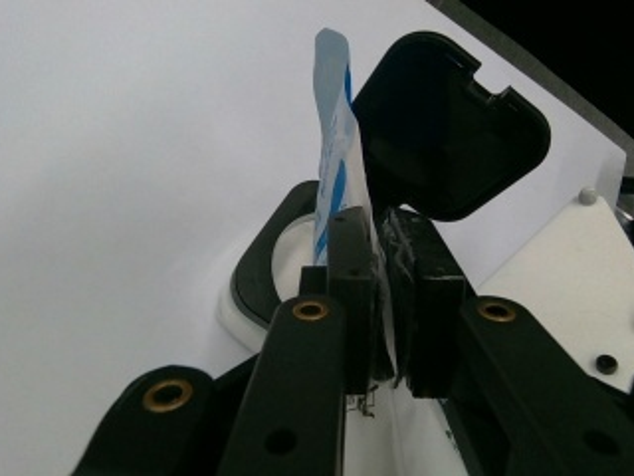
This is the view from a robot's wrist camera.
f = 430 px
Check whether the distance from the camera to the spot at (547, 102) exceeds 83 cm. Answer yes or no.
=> no
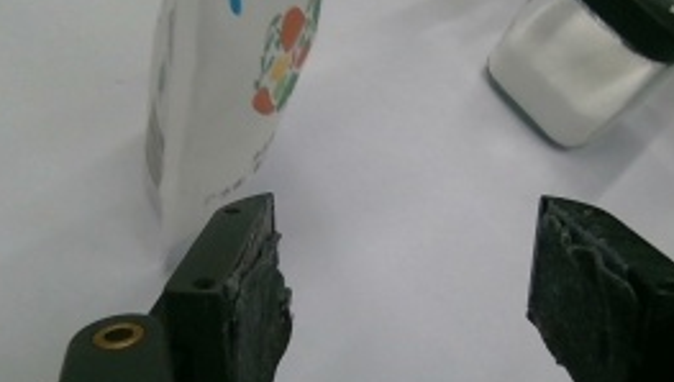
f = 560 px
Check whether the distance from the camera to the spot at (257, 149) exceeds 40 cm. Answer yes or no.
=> no
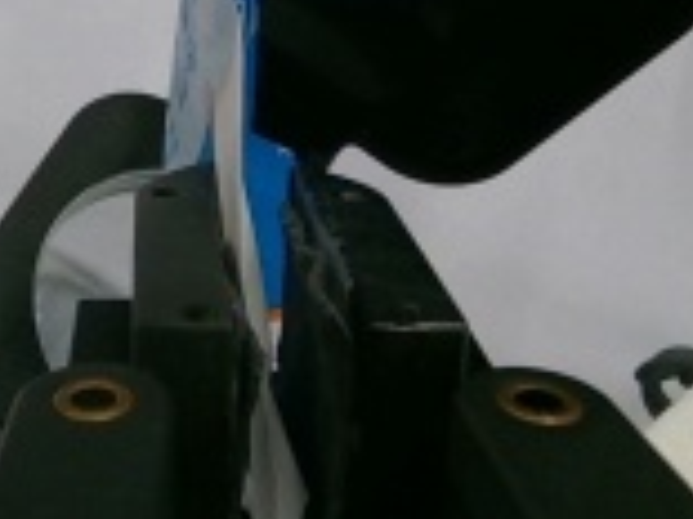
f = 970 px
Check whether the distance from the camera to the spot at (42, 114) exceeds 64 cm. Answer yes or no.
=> no
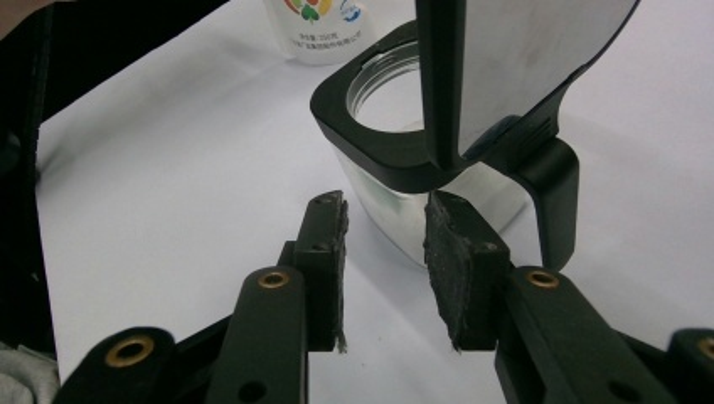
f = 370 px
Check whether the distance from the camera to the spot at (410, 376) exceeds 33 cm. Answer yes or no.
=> no
